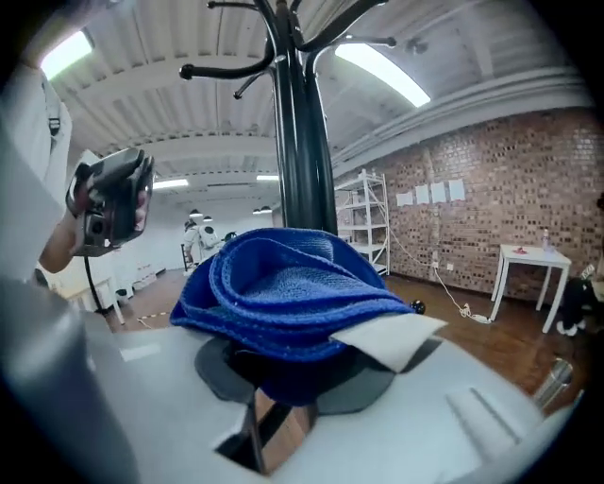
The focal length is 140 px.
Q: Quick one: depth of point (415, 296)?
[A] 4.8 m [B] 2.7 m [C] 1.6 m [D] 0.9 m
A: C
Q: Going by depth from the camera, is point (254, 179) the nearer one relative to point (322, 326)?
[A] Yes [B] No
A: B
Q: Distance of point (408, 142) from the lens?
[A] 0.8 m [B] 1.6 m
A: B
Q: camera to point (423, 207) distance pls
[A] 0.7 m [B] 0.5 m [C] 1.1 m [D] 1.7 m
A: D
